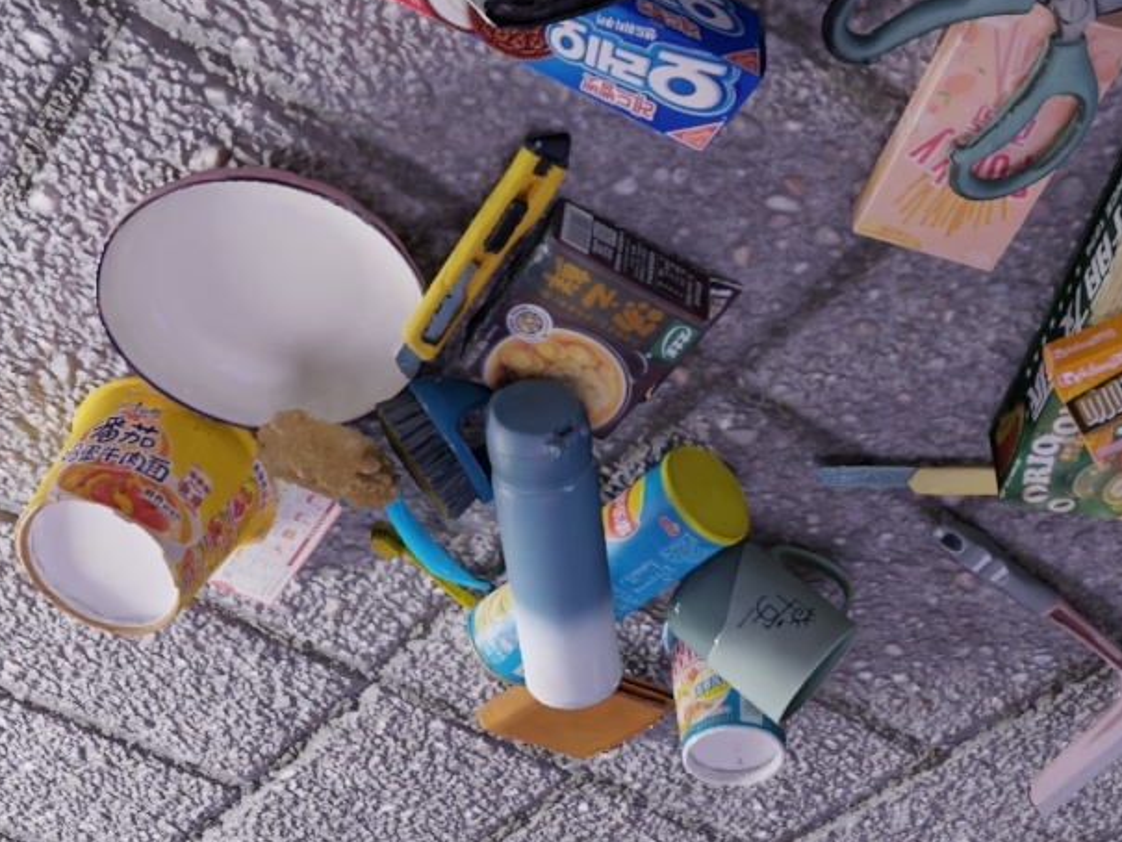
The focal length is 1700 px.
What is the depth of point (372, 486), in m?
1.054
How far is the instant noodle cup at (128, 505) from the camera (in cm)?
105.1
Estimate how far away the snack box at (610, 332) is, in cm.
98.5
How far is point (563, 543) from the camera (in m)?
0.995
